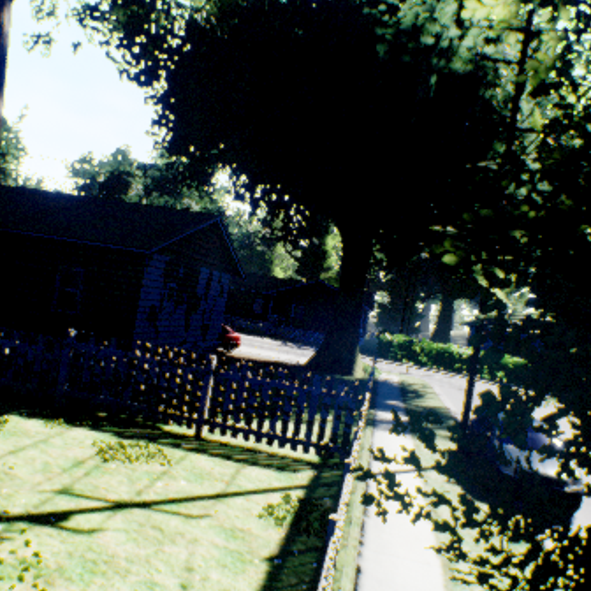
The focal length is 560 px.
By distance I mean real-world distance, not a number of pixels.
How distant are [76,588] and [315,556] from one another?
3315 mm

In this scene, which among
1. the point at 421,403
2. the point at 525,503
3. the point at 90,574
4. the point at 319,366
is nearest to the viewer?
the point at 525,503

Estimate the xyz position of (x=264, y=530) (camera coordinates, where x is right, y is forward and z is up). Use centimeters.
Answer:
(-48, 863, -362)

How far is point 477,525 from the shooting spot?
289 cm

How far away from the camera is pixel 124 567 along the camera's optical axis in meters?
6.80

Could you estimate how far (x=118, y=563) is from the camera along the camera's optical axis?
22.5ft

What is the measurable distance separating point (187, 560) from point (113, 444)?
507 centimetres

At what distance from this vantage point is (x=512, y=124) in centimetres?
1465

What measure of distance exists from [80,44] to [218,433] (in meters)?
13.6

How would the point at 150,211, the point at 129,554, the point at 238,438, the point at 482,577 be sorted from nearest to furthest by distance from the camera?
1. the point at 482,577
2. the point at 129,554
3. the point at 238,438
4. the point at 150,211

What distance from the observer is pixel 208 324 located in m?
26.5

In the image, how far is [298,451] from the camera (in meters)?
13.7

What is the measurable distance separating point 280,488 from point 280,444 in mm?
2561

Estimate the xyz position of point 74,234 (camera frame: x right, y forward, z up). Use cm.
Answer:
(-712, 1802, 193)

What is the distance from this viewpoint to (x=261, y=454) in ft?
42.1

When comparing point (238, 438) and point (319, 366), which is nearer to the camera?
point (238, 438)

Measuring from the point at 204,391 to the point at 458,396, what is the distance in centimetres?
2134

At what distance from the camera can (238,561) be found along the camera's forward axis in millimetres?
7448

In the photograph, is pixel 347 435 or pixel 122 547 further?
pixel 347 435

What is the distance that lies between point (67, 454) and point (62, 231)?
9843 millimetres

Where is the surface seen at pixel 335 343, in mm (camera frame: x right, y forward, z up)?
(2280, 32694, -2848)

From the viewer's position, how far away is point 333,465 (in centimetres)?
1297

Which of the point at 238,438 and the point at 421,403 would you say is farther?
the point at 421,403
